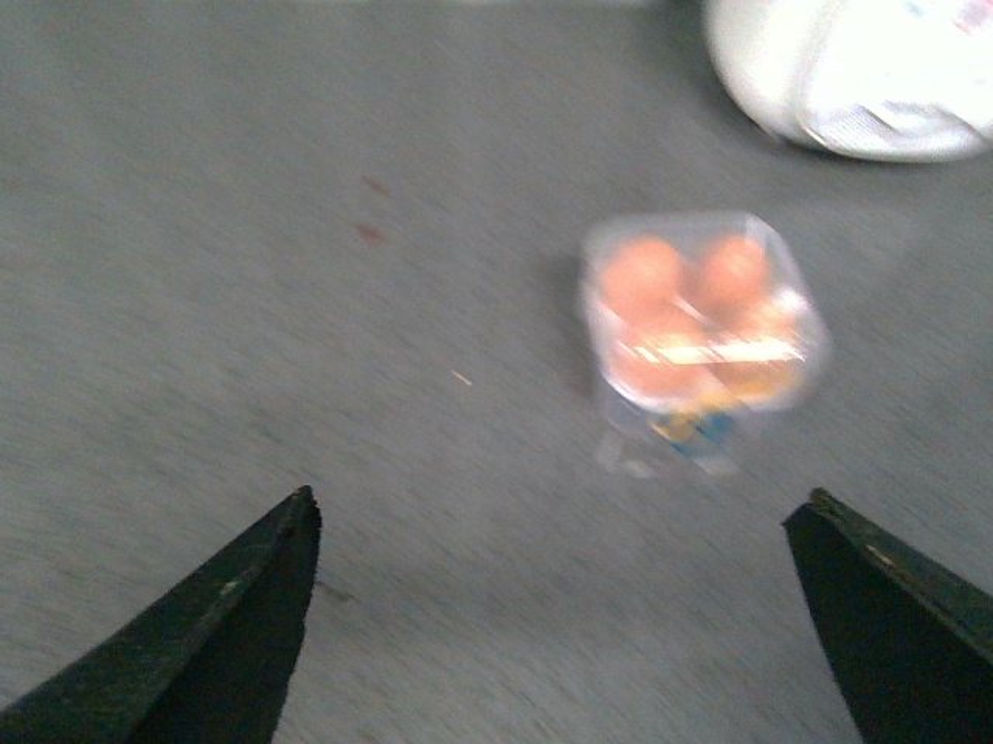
<question>Tell me how wide the egg at pixel (643,275) is. Report lengths in inches. Leave out the unit.</question>
<answer>1.4</answer>
<question>what depth is the egg at pixel (643,275) at
Report lengths in inches. Leave out the unit.</question>
<answer>11.7</answer>
